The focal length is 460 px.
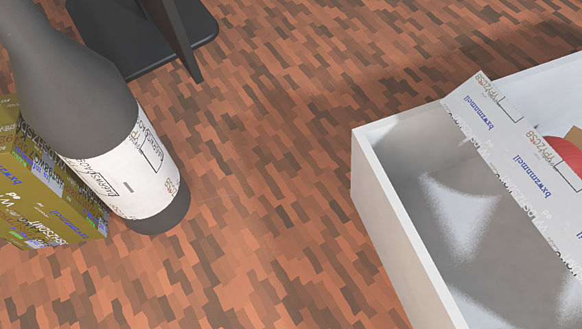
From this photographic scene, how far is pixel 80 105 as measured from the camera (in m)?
0.320

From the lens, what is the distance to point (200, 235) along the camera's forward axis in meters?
0.477

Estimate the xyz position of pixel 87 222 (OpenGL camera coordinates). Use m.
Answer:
(-0.199, -0.057, -0.452)

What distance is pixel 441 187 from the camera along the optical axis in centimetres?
47.5

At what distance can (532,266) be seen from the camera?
1.391ft

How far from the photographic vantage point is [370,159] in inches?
14.37

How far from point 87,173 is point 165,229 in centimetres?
12.4

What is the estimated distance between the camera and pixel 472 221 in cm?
45.3

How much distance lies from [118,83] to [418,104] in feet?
1.111

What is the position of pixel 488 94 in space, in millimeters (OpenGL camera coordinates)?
(141, 50, -330)

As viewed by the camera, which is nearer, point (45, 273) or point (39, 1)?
point (45, 273)

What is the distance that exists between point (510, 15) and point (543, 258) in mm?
331

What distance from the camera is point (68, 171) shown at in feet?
1.404

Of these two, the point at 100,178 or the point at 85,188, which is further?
the point at 85,188

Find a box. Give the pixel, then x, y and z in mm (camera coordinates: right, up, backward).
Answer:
[42,190], at (-213, -22, -394)

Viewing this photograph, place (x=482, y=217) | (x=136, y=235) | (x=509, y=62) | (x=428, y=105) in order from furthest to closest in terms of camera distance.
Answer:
1. (x=509, y=62)
2. (x=136, y=235)
3. (x=482, y=217)
4. (x=428, y=105)

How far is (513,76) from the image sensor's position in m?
0.394

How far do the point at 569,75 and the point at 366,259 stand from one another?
0.249 metres
